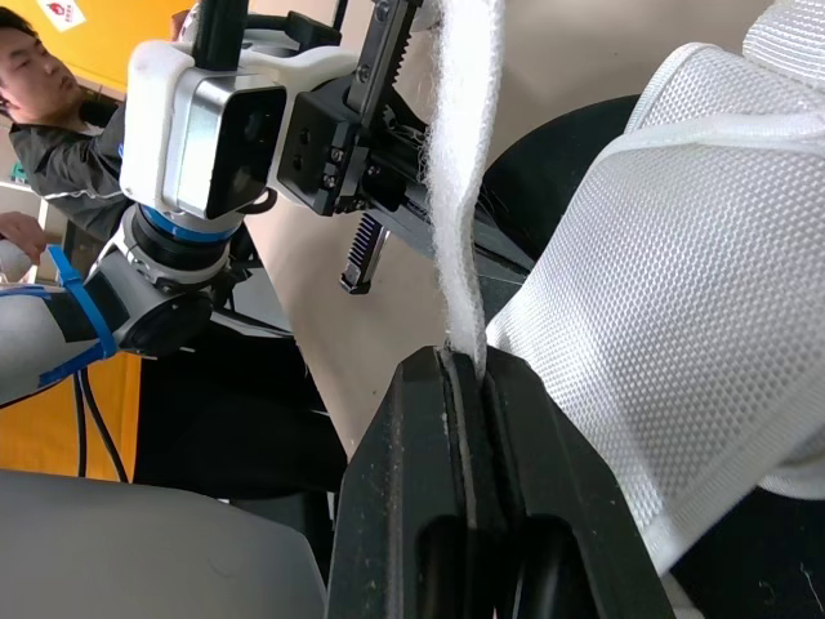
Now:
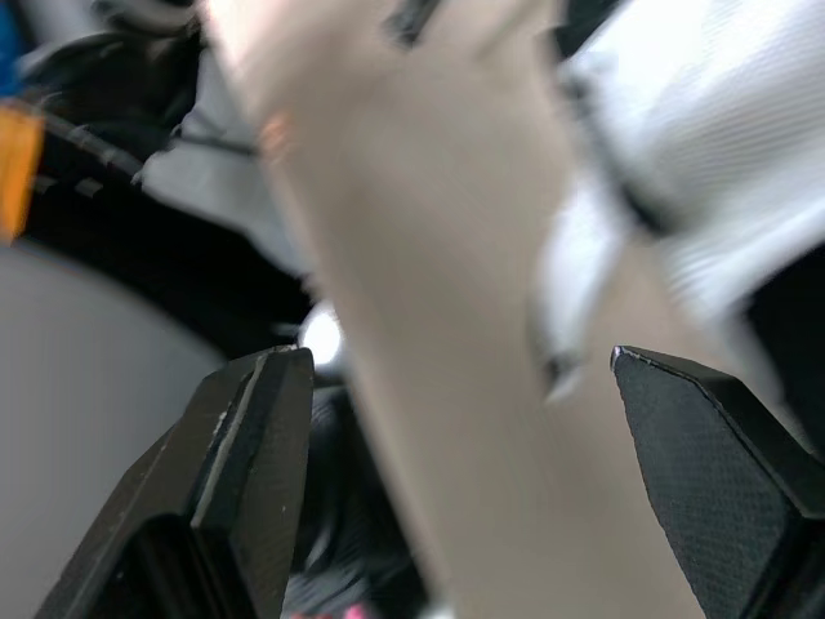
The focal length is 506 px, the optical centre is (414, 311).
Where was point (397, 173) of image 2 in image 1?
[394, 356]
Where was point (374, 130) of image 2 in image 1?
[372, 317]
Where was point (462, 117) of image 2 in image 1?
[431, 307]
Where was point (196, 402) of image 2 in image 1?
on the gripper
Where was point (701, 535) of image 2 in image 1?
on the gripper
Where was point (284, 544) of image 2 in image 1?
on the gripper
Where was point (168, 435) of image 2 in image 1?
on the gripper
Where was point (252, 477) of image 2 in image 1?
on the gripper
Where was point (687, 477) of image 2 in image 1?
on the gripper
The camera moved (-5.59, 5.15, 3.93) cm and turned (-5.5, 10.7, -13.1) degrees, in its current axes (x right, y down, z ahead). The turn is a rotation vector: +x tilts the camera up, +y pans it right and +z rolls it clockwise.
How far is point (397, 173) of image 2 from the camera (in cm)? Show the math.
Same point in image 1: (394, 356)
Lens distortion: small
Without the rotation = (394, 356) rotated by (5.5, -10.7, 13.1) degrees = (294, 291)
Disparity in y = 291 - 173 = 118 px
Pixels from centre = 291 - 311 = -20 px
Depth = (focal length × move down - pixels from centre × move ahead) / disparity = (506 × 5.15 - (-20) × 3.93) / 118 = (2605.9 - (-78.6)) / 118 = 2684.5 / 118 = 22.8 cm
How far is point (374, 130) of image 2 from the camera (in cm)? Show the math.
Same point in image 1: (372, 317)
Lens distortion: small
Without the rotation = (372, 317) rotated by (5.5, -10.7, 13.1) degrees = (280, 247)
Disparity in y = 247 - 130 = 117 px
Pixels from centre = 247 - 311 = -64 px
Depth = (focal length × move down - pixels from centre × move ahead) / disparity = (506 × 5.15 - (-64) × 3.93) / 117 = (2605.9 - (-251.52)) / 117 = 2857.42 / 117 = 24.4 cm
